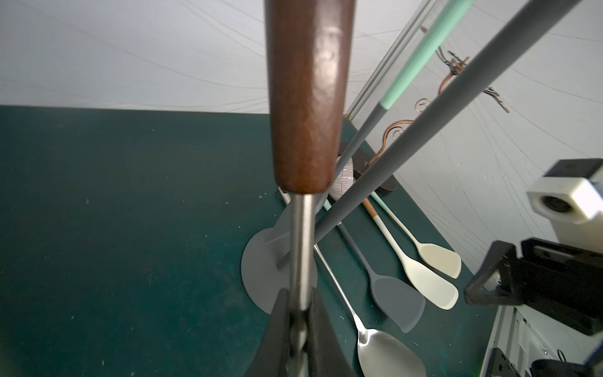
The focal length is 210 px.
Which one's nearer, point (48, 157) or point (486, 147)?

I'd say point (48, 157).

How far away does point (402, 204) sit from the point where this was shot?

Close to 63.8 cm.

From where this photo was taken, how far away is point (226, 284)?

I'd say 30.9 cm.

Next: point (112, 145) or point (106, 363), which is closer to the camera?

It looks like point (106, 363) is nearer.

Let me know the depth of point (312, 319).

Depth: 7.4 cm.

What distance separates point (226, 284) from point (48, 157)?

My estimate is 30.5 cm.

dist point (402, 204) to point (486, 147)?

I get 25.4 cm.

